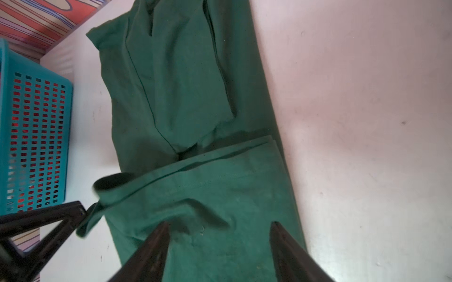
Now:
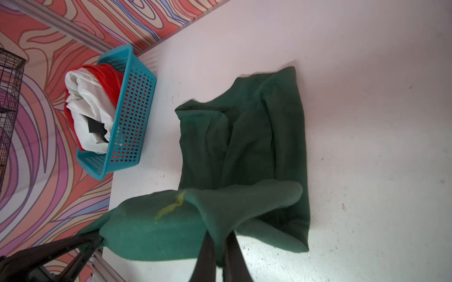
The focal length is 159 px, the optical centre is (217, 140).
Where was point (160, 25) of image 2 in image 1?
[66, 6]
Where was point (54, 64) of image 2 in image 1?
out of view
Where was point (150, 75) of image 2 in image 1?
[59, 80]
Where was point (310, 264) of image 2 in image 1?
out of view
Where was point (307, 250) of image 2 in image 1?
out of view
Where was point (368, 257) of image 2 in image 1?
out of view
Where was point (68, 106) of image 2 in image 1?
out of view
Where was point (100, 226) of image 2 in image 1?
moved
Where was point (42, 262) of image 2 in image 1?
moved
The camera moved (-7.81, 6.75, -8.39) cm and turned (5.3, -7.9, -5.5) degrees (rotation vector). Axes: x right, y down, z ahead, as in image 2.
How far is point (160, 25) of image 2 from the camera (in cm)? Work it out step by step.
In image 1: (66, 6)
Lens distortion: small, but non-square pixels can throw off triangulation
Depth: about 51.9 cm
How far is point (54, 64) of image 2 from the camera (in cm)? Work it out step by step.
In image 1: out of view, so can't triangulate
Depth: about 51.9 cm
